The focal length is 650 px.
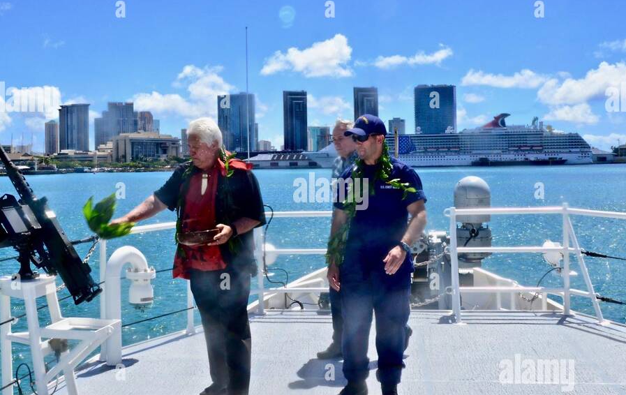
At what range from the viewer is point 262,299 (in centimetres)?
682

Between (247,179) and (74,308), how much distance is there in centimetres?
1429

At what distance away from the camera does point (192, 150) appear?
150 inches

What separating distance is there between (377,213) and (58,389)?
2.49m

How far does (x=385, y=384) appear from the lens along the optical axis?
12.6 ft

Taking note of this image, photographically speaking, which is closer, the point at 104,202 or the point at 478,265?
the point at 104,202

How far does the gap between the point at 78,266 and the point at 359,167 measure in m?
1.68

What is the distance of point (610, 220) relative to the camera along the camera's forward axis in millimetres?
49378

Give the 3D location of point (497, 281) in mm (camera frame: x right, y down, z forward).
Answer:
(3003, 1364, 10349)

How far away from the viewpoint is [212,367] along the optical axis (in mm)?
4200

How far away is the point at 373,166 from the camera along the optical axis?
12.4 ft

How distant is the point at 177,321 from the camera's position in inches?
635

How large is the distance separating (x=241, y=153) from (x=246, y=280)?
4.80 feet

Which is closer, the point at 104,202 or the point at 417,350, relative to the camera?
the point at 104,202

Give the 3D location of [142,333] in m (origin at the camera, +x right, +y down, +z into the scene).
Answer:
(-3.75, 2.98, 14.16)

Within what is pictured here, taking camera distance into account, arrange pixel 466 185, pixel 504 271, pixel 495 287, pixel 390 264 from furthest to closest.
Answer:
pixel 504 271 → pixel 466 185 → pixel 495 287 → pixel 390 264

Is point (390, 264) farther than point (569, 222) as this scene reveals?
No

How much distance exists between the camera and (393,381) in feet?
12.6

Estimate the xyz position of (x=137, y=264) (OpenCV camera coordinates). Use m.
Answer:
(-1.33, 0.51, 4.92)

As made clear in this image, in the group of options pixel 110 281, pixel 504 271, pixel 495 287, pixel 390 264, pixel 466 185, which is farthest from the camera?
pixel 504 271

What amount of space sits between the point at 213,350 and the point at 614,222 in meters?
49.0

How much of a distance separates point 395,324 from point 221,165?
4.58 feet

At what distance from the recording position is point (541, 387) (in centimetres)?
426
